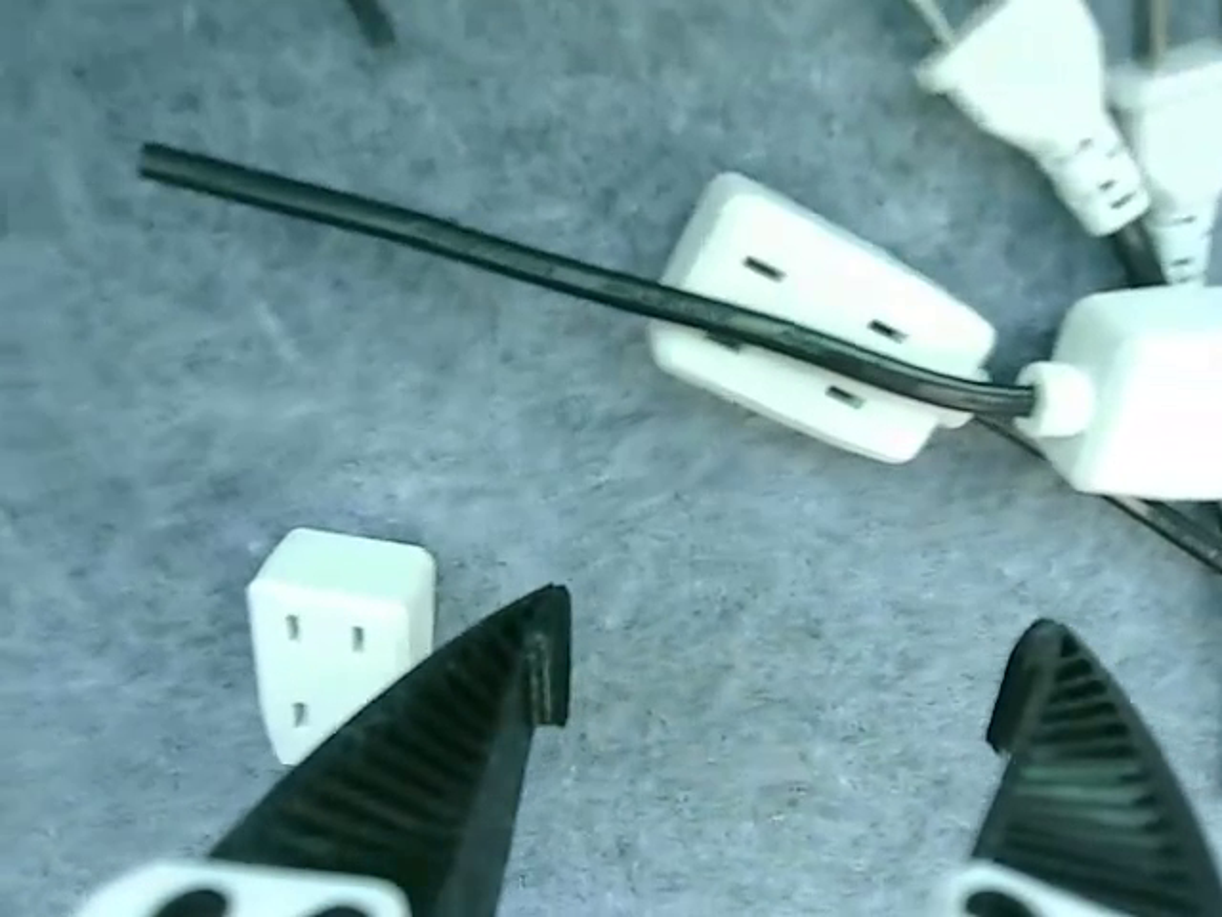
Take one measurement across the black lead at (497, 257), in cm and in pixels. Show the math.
Real size ≈ 13.9 cm
Edges: (139, 154), (1029, 410)
Size in the image = √((1029 − 139)² + (410 − 154)²) = 926 px
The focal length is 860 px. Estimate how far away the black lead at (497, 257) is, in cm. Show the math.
Distance = focal length × real size ÷ size in the image = 860 × 13.9 ÷ 926 = 12.9 cm
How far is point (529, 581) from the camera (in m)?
0.18
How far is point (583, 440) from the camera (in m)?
0.17
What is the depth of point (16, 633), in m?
0.17
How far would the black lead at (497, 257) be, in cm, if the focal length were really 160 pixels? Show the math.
Distance = focal length × real size ÷ size in the image = 160 × 13.9 ÷ 926 = 2.4 cm
